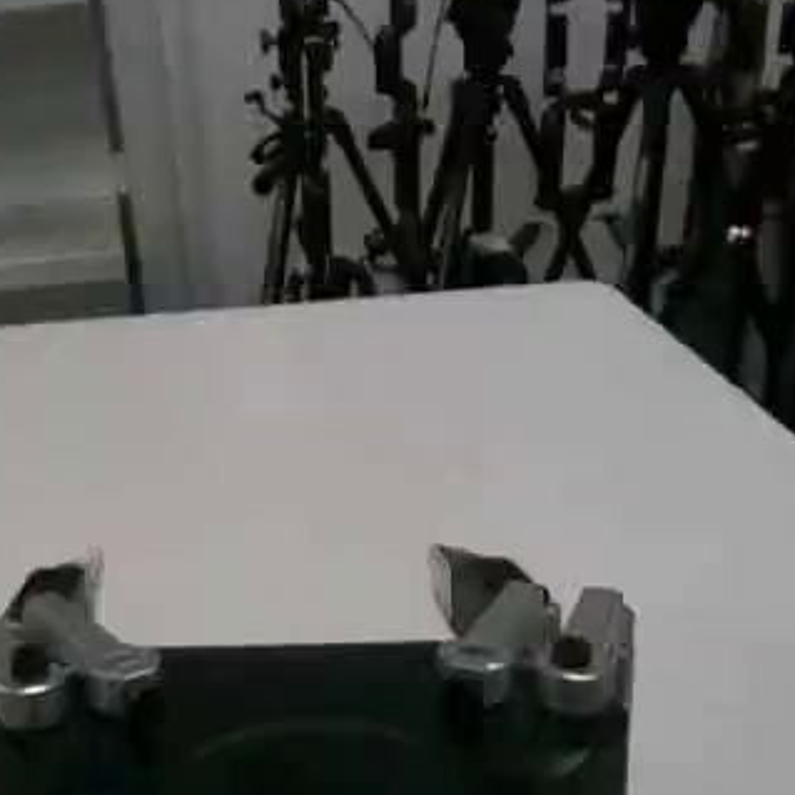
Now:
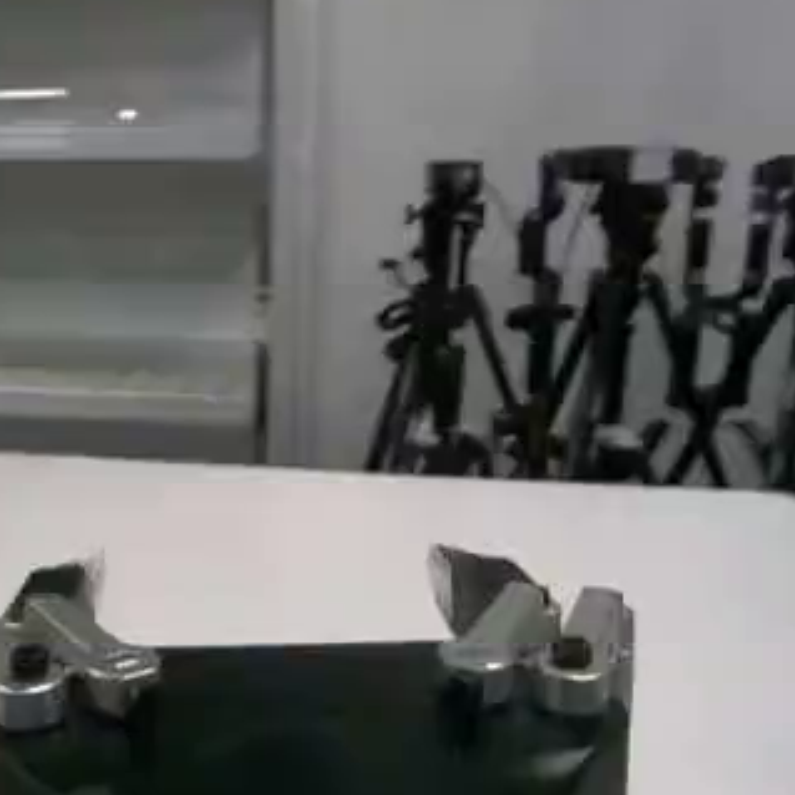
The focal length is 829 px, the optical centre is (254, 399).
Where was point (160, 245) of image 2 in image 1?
[24, 103]
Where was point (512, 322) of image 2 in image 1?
[373, 143]
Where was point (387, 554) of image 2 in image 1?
[215, 382]
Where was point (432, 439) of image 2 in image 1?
[308, 267]
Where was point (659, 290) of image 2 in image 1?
[515, 93]
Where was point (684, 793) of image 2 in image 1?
[419, 543]
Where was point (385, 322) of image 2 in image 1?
[259, 158]
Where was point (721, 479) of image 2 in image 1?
[588, 272]
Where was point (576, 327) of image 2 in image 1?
[443, 140]
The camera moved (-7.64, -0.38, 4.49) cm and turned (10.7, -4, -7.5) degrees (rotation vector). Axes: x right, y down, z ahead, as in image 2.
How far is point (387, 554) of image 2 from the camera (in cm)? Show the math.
Same point in image 1: (215, 382)
Lens distortion: small
Corrected for the turn = (215, 382) rotated by (-10.7, 4, 7.5) degrees = (265, 536)
Shift in x = 265 - 387 = -122 px
Pixels from centre = 265 - 254 = 11 px
Depth = (focal length × move right - pixels from centre × move ahead) / shift = (829 × (-7.64) - 11 × 4.49) / (-122) = (-6333.56 - 49.39) / (-122) = -6382.95 / (-122) = 52.3 cm
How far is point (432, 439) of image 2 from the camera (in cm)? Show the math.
Same point in image 1: (308, 267)
Lens distortion: small
Corrected for the turn = (308, 267) rotated by (-10.7, 4, 7.5) degrees = (372, 434)
Shift in x = 372 - 432 = -60 px
Pixels from centre = 372 - 254 = 118 px
Depth = (focal length × move right - pixels from centre × move ahead) / shift = (829 × (-7.64) - 118 × 4.49) / (-60) = (-6333.56 - 529.82) / (-60) = -6863.38 / (-60) = 114.4 cm
